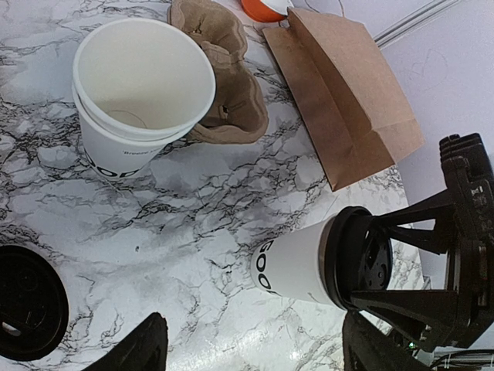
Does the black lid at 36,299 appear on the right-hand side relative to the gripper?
No

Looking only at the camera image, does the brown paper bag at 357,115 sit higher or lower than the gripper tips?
Higher

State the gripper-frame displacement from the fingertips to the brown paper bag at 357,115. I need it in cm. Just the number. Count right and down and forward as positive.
(+15.2, -4.1, +29.8)

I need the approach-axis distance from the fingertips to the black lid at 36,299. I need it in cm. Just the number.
3.5

